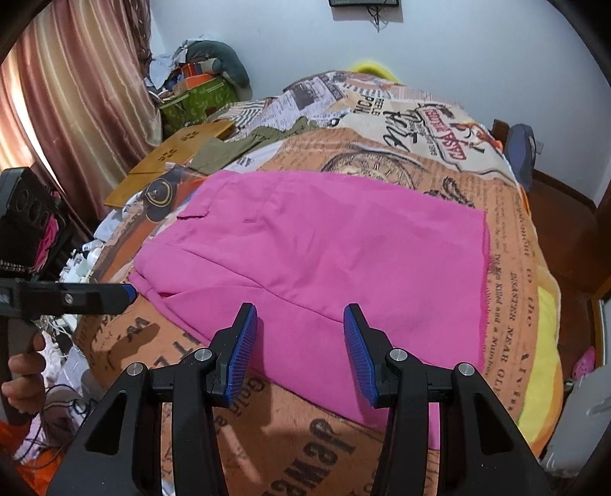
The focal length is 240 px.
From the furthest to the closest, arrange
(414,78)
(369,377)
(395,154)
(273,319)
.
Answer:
1. (414,78)
2. (395,154)
3. (273,319)
4. (369,377)

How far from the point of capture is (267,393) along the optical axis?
11.1 centimetres

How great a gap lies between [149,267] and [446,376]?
0.692ft

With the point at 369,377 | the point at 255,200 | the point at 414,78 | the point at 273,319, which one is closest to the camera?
the point at 369,377

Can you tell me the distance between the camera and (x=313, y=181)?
230 millimetres

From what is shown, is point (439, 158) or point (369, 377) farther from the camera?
point (439, 158)

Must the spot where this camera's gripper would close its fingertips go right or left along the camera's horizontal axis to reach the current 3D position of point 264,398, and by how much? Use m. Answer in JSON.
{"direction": "left", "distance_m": 0.019}

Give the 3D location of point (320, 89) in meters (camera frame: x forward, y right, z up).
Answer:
(0.600, 0.069, 0.508)

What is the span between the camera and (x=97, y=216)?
1.15m

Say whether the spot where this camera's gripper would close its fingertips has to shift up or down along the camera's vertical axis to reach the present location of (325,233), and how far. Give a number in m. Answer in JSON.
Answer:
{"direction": "up", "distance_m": 0.052}

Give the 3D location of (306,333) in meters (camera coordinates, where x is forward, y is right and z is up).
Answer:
(0.131, 0.005, -0.047)

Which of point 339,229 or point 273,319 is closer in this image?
point 273,319

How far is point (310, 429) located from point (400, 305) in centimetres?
10.4

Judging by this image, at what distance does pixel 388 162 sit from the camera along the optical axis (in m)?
0.31

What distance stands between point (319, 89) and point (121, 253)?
695mm

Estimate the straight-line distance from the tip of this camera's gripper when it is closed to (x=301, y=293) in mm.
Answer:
24

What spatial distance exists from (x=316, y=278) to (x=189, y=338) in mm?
94

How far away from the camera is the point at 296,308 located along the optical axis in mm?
142

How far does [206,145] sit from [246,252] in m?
0.52

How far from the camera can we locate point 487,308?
16.7 centimetres

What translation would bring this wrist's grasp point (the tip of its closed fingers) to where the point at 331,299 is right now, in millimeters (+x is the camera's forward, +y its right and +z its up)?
(22, 20, 6)

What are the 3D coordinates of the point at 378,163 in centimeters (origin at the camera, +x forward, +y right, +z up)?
(31.0, 11.6, 13.0)

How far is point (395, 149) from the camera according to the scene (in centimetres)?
34.0

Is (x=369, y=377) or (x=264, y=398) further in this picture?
(x=264, y=398)

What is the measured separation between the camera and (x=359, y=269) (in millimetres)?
173

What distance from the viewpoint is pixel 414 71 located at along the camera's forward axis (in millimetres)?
967

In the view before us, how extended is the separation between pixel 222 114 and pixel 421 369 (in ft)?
3.98
